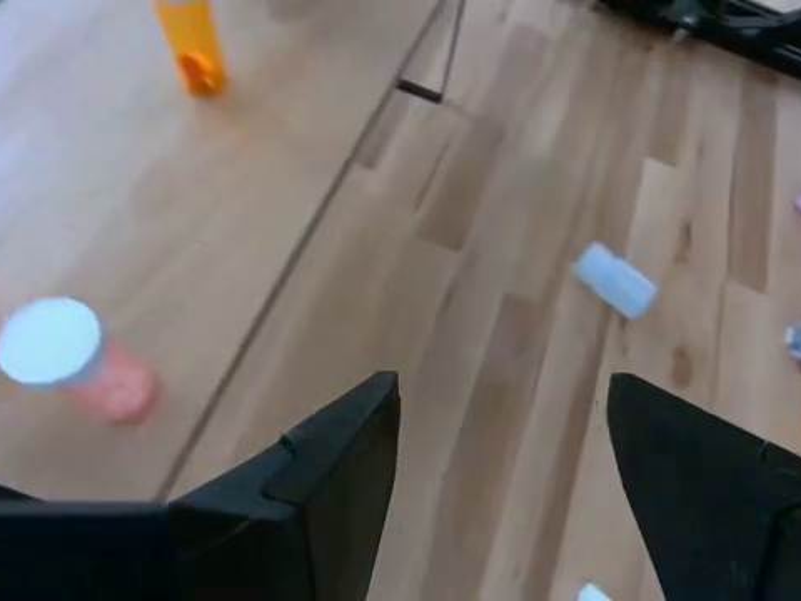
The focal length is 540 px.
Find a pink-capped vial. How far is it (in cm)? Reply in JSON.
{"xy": [55, 353], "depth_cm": 15.3}
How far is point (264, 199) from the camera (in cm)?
25.1
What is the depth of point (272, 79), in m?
0.281
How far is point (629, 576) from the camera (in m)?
0.357
